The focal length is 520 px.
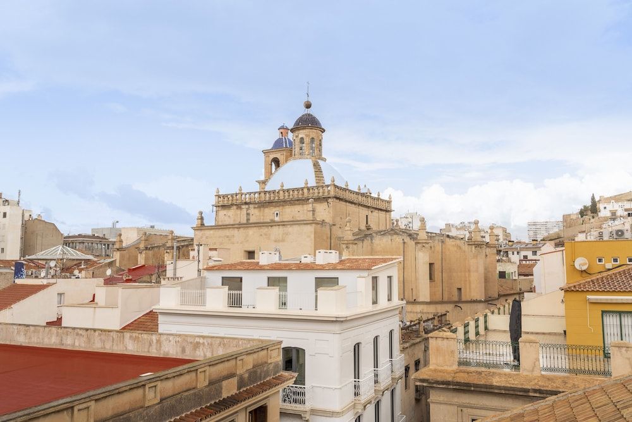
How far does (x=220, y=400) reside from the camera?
10.7 metres

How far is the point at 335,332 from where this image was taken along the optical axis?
53.2ft

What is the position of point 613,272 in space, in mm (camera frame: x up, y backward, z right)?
(-1954, -16422, 9479)

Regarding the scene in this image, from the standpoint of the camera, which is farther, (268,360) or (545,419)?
(268,360)

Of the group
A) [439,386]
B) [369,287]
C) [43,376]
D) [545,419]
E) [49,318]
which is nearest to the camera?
[545,419]

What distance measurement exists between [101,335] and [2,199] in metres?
64.2

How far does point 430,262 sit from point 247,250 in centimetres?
1314

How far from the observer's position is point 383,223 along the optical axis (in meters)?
43.1

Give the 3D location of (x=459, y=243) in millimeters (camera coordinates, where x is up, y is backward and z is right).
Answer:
(-2181, -34188, 9541)

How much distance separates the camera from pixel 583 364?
14.4 m

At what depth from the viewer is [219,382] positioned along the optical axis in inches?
423

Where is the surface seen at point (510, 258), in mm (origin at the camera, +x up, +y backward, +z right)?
(-6417, -69750, 26397)

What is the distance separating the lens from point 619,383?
7629 millimetres

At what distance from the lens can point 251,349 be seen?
12047mm

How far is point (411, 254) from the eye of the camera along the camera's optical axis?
33.1 meters

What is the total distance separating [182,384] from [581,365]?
11061 millimetres

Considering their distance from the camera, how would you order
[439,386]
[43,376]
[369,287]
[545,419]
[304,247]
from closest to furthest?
[545,419], [43,376], [439,386], [369,287], [304,247]

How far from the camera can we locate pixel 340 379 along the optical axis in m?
16.2

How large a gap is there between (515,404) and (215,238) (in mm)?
28810

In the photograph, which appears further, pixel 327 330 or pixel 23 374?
pixel 327 330

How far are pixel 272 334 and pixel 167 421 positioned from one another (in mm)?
8096

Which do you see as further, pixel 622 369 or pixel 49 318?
pixel 49 318

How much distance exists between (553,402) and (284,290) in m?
12.6
